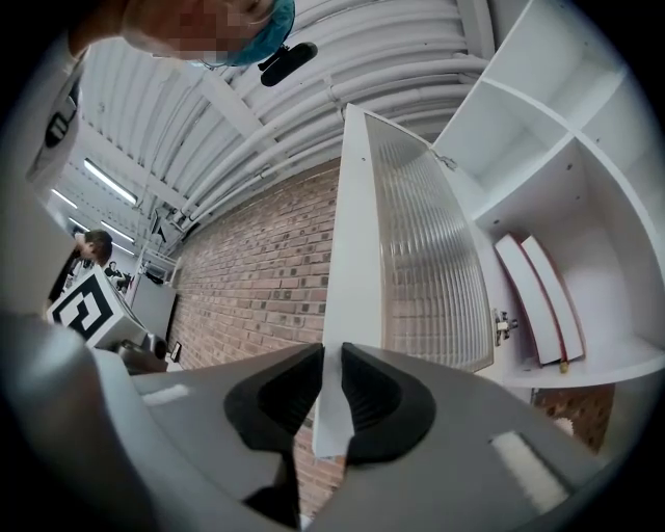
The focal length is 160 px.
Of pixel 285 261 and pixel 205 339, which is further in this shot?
pixel 205 339

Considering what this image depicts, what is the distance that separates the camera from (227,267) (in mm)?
1137

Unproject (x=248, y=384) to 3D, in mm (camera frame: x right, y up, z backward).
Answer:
(-33, -48, -48)

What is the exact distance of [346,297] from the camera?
126 millimetres

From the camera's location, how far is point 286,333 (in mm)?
654

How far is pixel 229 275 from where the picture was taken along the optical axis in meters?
1.070

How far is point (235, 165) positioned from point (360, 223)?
76.14 inches

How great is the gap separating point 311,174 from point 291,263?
78.1cm

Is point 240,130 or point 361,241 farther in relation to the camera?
point 240,130

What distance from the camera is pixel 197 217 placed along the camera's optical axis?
1.827 meters

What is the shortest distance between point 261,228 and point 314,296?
766 millimetres

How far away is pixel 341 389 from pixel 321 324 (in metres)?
0.520

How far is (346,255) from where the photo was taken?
0.136 metres

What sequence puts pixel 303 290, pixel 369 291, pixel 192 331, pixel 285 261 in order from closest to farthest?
pixel 369 291 < pixel 303 290 < pixel 285 261 < pixel 192 331

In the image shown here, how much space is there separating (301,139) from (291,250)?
0.807 meters

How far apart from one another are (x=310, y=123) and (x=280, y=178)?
56.7 centimetres

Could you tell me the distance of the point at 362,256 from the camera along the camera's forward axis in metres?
0.139

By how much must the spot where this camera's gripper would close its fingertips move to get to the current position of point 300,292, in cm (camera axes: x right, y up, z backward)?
(-13.9, -8.3, -60.1)

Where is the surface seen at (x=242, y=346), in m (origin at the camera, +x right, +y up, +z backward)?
(-0.493, -0.459, -0.734)

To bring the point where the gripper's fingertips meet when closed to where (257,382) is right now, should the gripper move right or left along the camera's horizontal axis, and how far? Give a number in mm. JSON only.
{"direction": "left", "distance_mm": 23}

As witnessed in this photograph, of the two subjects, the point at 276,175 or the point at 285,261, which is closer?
the point at 285,261

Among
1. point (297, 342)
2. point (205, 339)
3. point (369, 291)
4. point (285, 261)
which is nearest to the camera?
point (369, 291)

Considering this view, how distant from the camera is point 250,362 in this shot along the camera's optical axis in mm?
67

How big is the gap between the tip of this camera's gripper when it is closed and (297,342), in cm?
59.4

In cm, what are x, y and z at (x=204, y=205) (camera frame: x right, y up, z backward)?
(-162.9, 73.6, -160.1)

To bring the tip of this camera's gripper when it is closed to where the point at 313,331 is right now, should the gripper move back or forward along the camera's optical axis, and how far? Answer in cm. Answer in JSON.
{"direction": "forward", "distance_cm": 49.4}

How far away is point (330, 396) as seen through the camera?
0.099 metres
